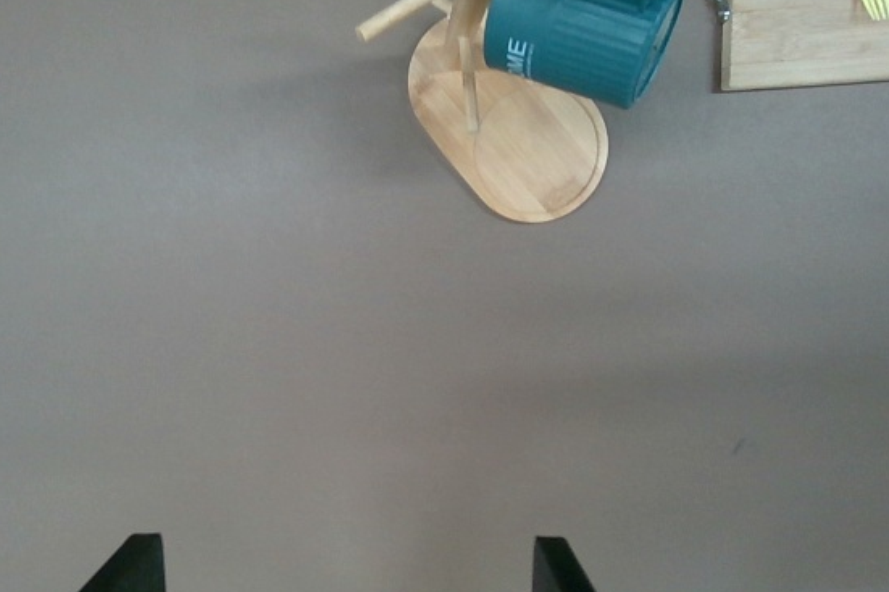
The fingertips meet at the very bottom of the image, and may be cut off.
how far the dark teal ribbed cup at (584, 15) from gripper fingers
Straight-line range from the fingertips to the dark teal ribbed cup at (584, 15): 33.3 cm.
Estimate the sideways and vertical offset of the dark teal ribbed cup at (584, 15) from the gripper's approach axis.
The alignment correction needed for the dark teal ribbed cup at (584, 15) in the gripper frame is 12.2 cm to the right and 22.8 cm up.
